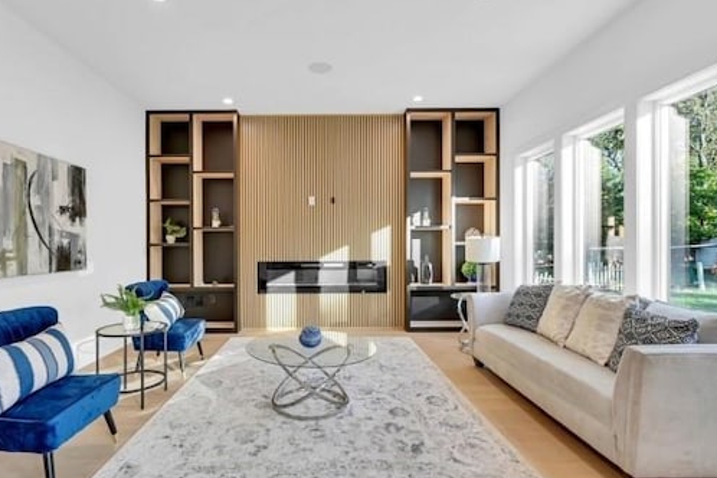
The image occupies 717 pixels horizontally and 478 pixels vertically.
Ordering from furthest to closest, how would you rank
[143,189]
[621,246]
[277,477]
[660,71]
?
[143,189]
[621,246]
[660,71]
[277,477]

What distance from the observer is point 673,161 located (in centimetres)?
330

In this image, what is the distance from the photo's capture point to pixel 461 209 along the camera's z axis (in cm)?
609

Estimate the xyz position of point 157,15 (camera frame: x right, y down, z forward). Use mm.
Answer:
(-1588, -1762, 3093)

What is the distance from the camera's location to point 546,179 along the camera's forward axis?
4931mm

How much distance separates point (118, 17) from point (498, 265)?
512cm

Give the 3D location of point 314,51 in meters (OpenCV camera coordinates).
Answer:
(-0.43, -1.76, 3.80)

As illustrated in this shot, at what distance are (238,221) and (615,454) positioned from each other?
15.5ft

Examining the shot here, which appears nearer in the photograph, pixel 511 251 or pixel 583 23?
pixel 583 23

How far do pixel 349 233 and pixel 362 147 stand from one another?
1.25m

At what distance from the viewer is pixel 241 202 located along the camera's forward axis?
222 inches

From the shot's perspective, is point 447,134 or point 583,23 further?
point 447,134

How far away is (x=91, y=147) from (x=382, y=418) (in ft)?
12.7

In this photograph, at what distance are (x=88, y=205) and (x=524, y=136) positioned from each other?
16.2 ft

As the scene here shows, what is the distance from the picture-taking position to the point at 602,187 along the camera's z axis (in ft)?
13.3

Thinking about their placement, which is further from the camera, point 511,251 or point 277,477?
point 511,251

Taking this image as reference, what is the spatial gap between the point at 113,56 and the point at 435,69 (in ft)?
10.6

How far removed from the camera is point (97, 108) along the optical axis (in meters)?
4.12

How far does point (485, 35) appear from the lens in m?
3.68

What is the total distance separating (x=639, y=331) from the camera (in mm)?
2564

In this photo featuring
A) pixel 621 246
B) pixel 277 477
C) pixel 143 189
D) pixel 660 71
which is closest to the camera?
pixel 277 477

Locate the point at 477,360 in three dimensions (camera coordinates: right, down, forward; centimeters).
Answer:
(115, 120, 409)

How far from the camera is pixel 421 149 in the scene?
19.9 feet
